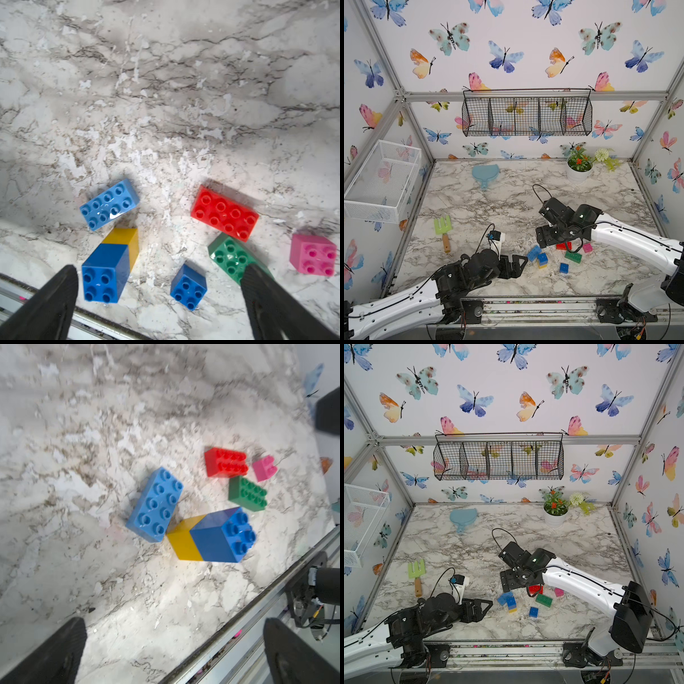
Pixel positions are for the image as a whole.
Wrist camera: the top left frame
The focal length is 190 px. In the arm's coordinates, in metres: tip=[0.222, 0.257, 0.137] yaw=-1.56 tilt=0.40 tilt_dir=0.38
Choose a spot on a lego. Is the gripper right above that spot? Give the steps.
Lego: at (224, 213)
Going straight down, the gripper lands at: (172, 203)
Error right in the picture ~ 0.056 m
Error up in the picture ~ -0.004 m
Picture right, in the arm's axes = (cos(yaw), sin(yaw)) = (cos(-1.56), sin(-1.56)) = (0.011, -1.000)
Picture up, in the arm's axes = (-sin(yaw), cos(yaw)) = (1.000, 0.011)
Move = error right * picture right + error up * picture up = 0.056 * (0.011, -1.000) + (-0.004) * (1.000, 0.011) = (-0.003, -0.056) m
Target = tip + move = (0.222, 0.257) + (-0.003, -0.056) = (0.219, 0.201) m
Length of the move = sqrt((-0.003)**2 + (-0.056)**2) = 0.056 m
Lined up (within 0.02 m)? 0.056 >= 0.02, so no
